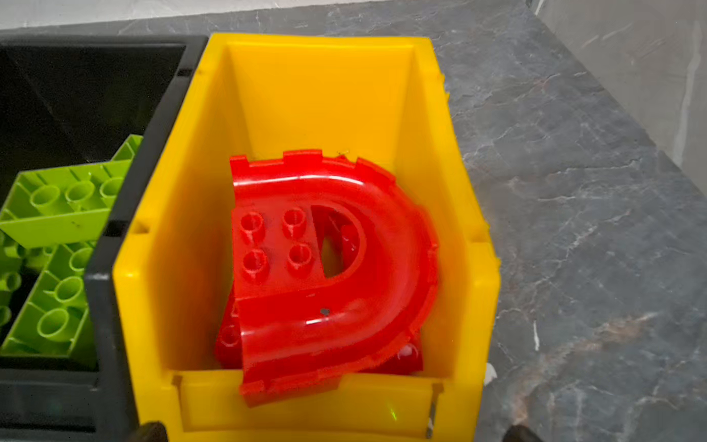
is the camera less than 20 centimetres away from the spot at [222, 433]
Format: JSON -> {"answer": true}
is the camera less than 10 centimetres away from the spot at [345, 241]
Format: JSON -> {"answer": false}
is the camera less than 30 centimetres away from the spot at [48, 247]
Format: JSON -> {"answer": true}
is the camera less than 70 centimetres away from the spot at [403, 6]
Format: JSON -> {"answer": true}
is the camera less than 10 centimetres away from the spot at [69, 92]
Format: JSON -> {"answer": false}
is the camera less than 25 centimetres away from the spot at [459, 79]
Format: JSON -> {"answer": false}
